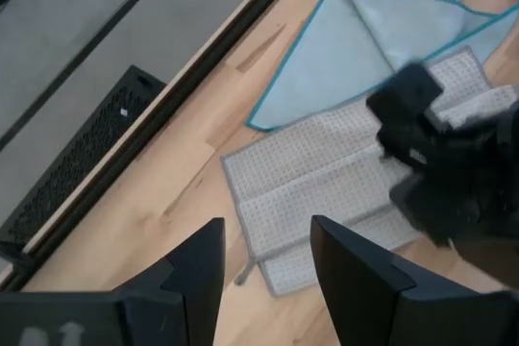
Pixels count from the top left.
Figure out whether the light blue towel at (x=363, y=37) lies left or right of the hand.
1: left
2: right
Answer: 2
What's the along-axis gap between the gripper tips and the light blue towel?
1: 794 mm
2: 383 mm
Answer: 2
In the wrist cam view, is the light blue towel up or down from where the gripper points, and by how much?
1: down 91 mm
2: up 91 mm
Answer: 2
